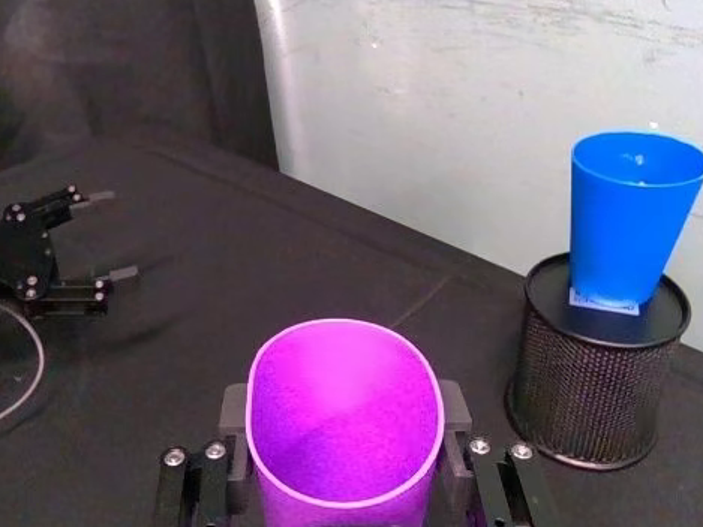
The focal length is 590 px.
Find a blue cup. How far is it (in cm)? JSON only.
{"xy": [645, 192], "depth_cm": 27.1}
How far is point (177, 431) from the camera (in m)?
0.40
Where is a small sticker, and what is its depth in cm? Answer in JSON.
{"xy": [610, 306], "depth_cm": 32.0}
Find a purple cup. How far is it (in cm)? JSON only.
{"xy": [345, 401], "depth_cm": 17.1}
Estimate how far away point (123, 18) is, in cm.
82.7
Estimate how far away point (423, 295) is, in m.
0.49
